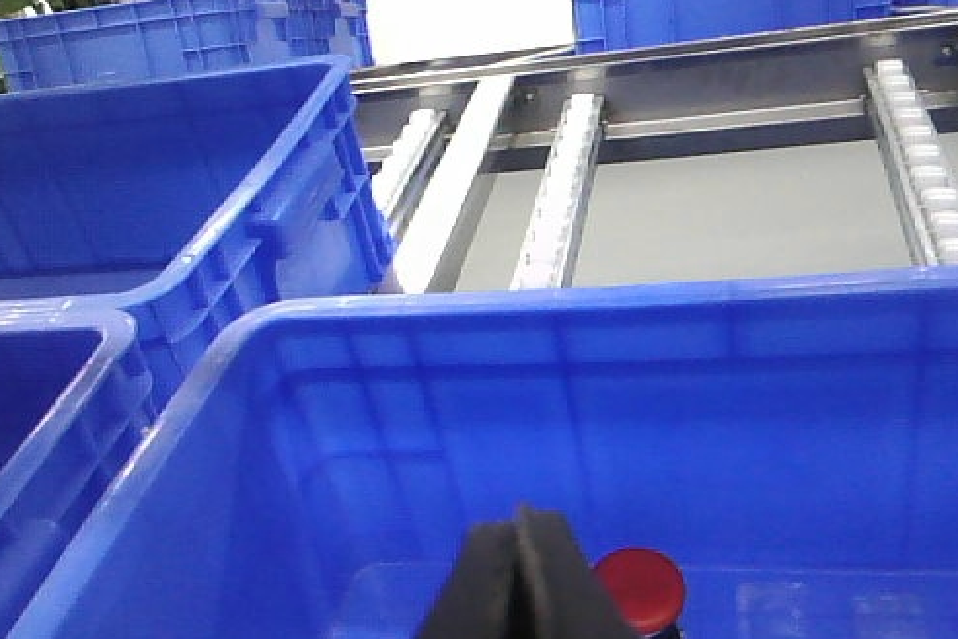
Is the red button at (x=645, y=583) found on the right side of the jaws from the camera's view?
Yep
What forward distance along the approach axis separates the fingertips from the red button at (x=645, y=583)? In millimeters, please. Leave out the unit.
220
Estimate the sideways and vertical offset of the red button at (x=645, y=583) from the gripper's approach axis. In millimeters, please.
right 53 and down 154
